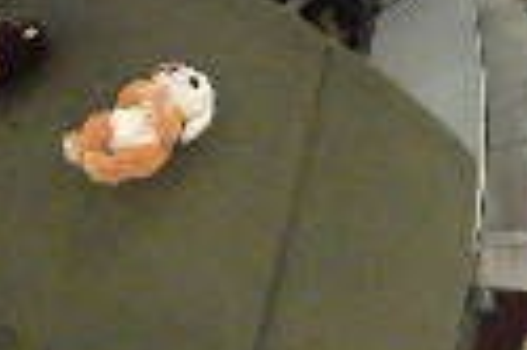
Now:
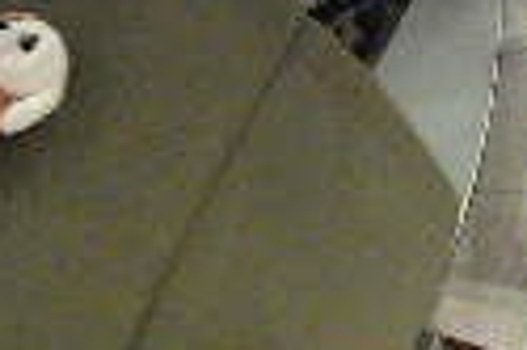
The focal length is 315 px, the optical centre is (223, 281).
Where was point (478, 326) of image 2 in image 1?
[521, 272]
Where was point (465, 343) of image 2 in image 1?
[513, 290]
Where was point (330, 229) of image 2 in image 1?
[385, 188]
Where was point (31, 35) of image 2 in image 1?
[191, 76]
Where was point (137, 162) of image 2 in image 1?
[256, 157]
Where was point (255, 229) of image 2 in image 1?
[337, 194]
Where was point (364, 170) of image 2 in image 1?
[397, 143]
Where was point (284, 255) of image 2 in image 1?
[359, 210]
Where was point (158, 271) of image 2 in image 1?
[283, 230]
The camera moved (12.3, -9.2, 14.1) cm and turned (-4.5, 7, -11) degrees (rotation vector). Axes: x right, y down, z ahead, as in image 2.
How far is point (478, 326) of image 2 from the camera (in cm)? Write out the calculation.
Match in image 1: (521, 272)
Lens distortion: too large to triangulate
Depth by eye ~ 134.2 cm
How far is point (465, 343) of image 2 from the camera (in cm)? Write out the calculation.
Match in image 1: (513, 290)
Lens distortion: too large to triangulate
Depth by eye ~ 129.3 cm
